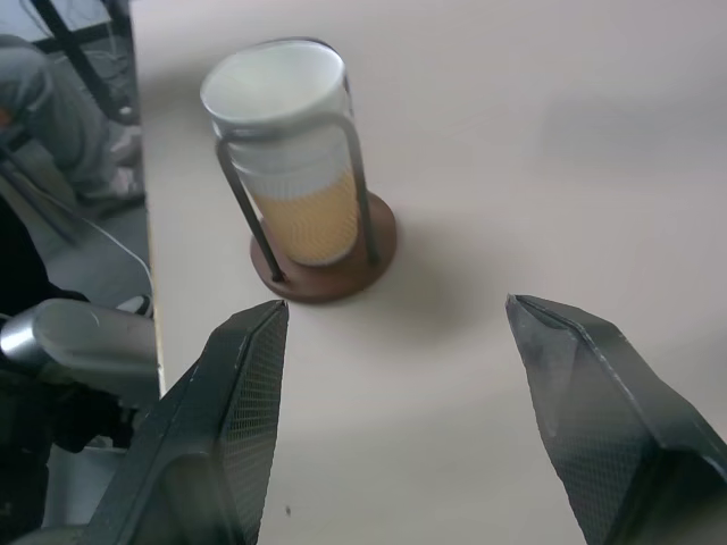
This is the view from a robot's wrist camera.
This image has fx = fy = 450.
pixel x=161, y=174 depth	0.39 m.
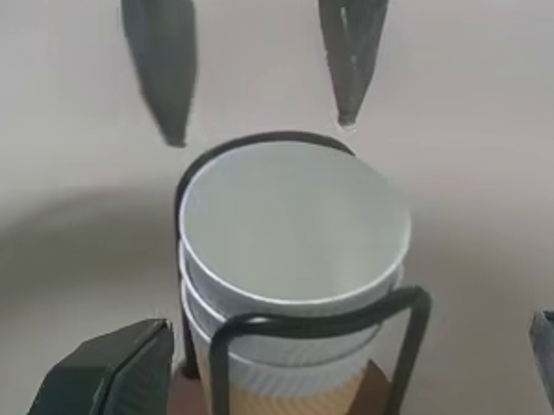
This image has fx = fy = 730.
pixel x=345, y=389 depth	0.25 m.
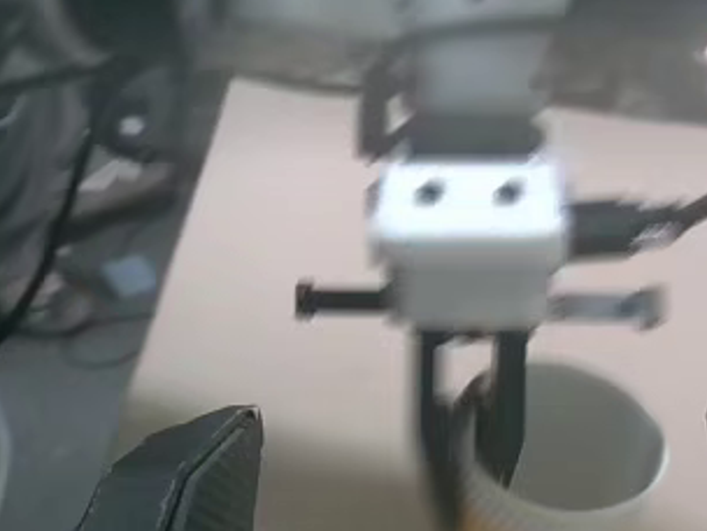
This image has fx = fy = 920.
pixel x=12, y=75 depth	0.34 m.
